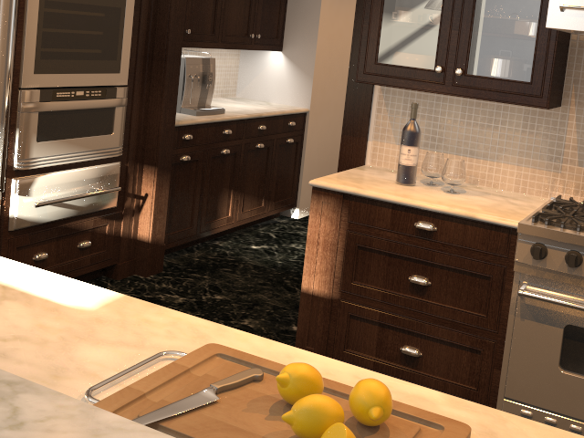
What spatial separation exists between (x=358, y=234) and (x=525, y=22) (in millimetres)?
1159

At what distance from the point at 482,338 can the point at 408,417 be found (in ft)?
6.40

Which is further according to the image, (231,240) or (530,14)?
(231,240)

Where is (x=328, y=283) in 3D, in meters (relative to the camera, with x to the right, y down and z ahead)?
(0.16, 0.28, 3.62)

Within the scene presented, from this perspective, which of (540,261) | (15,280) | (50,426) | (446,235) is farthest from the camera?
(446,235)

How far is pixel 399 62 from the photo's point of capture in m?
3.62

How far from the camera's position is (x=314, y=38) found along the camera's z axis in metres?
6.30

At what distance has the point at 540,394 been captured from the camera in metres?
3.24

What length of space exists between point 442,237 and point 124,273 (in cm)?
220

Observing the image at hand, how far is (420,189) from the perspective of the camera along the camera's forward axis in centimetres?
360

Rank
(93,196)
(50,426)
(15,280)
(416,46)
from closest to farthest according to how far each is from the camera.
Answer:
1. (50,426)
2. (15,280)
3. (416,46)
4. (93,196)

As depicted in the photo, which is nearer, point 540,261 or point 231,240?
point 540,261

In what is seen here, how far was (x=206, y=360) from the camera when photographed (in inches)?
63.6

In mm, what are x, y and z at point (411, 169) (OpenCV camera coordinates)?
(541, -222, 3621)

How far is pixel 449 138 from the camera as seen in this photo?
12.7 ft

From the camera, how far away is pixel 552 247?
10.1ft

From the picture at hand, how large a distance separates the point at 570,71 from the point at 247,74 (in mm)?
3551

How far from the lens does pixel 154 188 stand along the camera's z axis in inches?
188

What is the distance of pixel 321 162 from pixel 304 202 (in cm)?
39

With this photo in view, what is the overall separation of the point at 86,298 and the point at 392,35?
2.19 m

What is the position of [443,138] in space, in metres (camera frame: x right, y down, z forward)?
(0.74, -0.39, 3.89)

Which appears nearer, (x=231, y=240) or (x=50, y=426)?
(x=50, y=426)

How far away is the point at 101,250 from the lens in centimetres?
465
